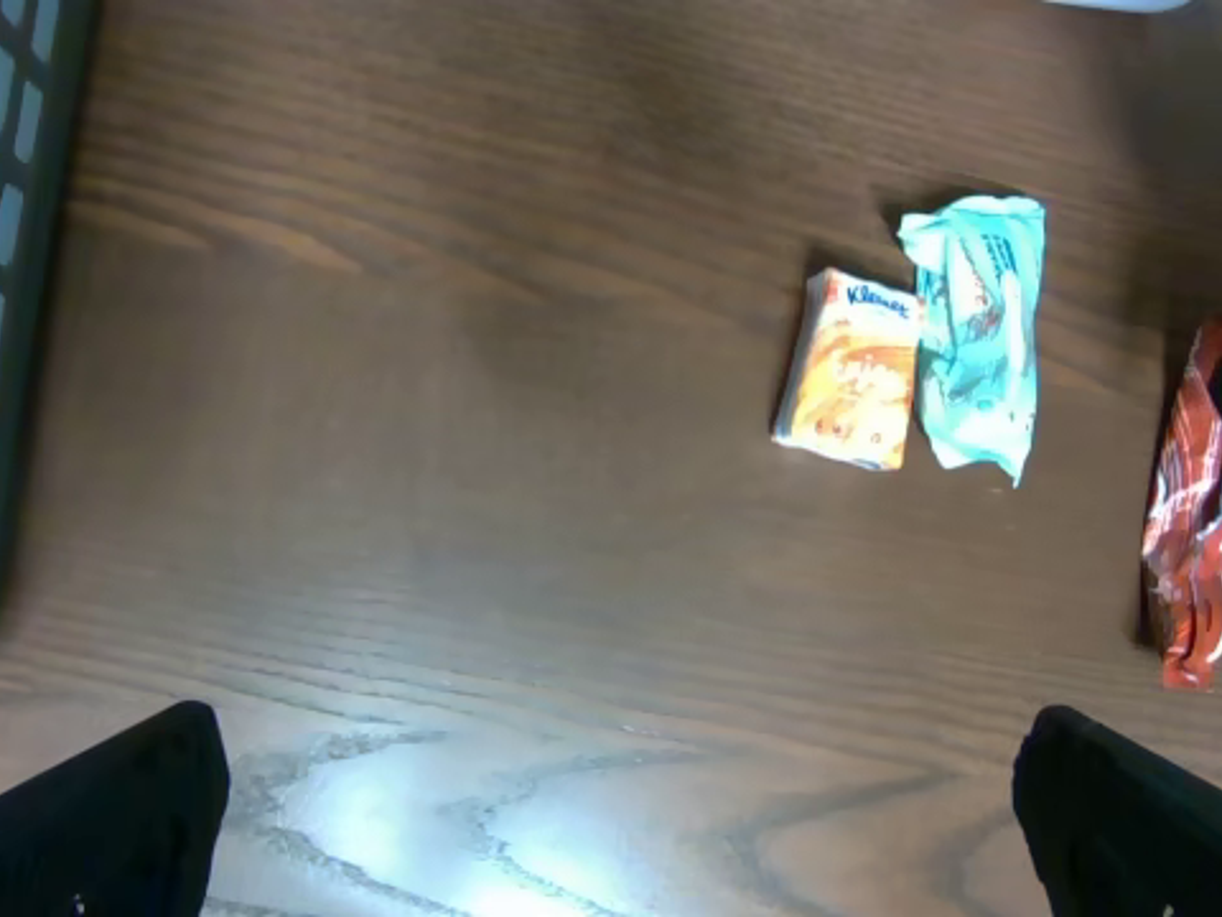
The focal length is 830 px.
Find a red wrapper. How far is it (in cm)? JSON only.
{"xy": [1200, 548], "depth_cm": 37.1}
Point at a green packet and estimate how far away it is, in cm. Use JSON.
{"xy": [973, 243], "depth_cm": 33.6}
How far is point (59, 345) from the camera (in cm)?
32.3
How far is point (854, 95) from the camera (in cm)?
37.5
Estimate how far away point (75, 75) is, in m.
0.325
